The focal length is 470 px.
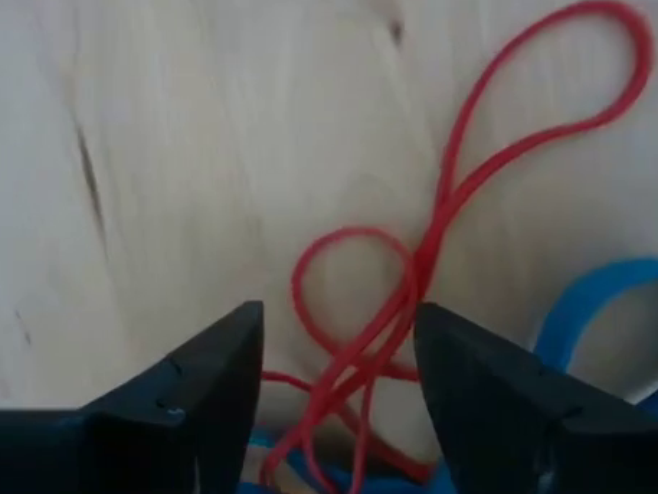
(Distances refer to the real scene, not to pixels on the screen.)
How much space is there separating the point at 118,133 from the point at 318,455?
0.104 meters

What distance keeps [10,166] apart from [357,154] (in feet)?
0.320

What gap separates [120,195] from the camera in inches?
4.87

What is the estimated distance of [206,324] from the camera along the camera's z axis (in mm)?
128

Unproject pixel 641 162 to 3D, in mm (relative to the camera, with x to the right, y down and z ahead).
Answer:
(71, -19, 112)

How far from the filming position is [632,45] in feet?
0.354

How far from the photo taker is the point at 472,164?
0.115m

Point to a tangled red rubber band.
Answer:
(462, 200)

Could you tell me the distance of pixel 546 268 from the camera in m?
0.117

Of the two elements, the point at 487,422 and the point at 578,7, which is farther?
the point at 578,7

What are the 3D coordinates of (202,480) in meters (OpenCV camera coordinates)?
(-0.019, 0.034, 0.066)

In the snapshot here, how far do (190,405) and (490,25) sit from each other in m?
0.103

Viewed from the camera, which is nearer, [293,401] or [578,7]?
[578,7]

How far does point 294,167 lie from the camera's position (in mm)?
119

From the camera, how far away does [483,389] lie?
7.7 centimetres

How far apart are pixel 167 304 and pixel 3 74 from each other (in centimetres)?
7.8

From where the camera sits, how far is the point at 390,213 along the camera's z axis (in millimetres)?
118

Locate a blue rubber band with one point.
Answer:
[635, 330]

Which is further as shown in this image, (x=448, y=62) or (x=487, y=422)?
(x=448, y=62)
